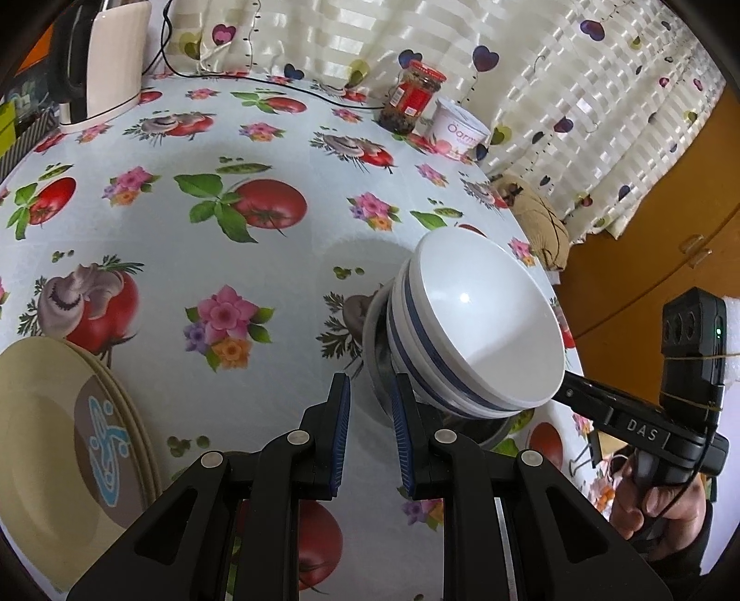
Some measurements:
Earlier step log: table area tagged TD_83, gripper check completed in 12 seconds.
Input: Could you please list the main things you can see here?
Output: Bowls, plates, a jar, a tub, a kettle, a patterned tablecloth, a curtain and grippers
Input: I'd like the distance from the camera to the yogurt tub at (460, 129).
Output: 39.4 centimetres
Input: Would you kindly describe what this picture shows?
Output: A gripper's black jaws reach over a table with a fruit and flower patterned cloth, where there are stacked bowls and plates, while a hand holds another gripper at the right.
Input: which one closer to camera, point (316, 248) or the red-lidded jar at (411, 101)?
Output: point (316, 248)
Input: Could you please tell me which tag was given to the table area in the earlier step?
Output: TD_83
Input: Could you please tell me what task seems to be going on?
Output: Someone seems to be using hand-held grippers to handle a stack of bowls on the table.
